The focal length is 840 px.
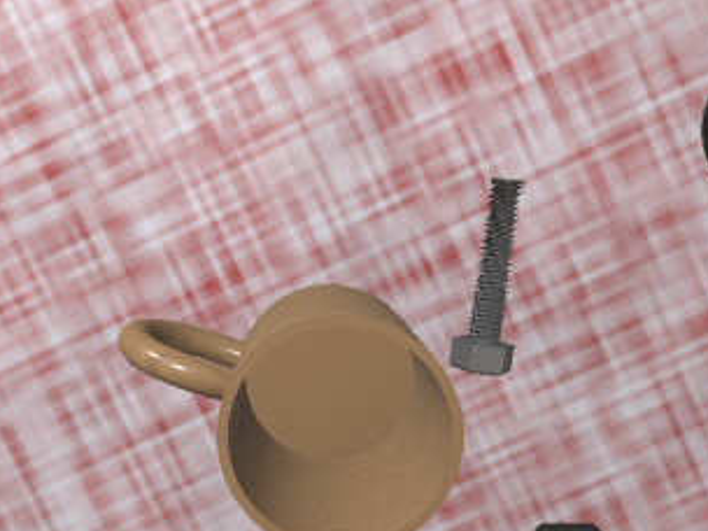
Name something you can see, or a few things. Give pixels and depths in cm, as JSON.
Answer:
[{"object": "mug", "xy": [320, 415], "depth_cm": 30.2}, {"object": "bolt", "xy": [490, 289], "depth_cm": 29.3}]

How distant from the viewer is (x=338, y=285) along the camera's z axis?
0.301 metres

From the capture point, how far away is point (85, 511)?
11.94 inches

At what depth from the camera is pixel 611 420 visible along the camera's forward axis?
0.313 meters

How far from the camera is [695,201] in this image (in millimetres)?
309

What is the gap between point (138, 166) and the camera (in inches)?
11.61

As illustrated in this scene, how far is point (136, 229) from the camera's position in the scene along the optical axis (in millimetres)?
296

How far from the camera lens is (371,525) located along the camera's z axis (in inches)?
9.41
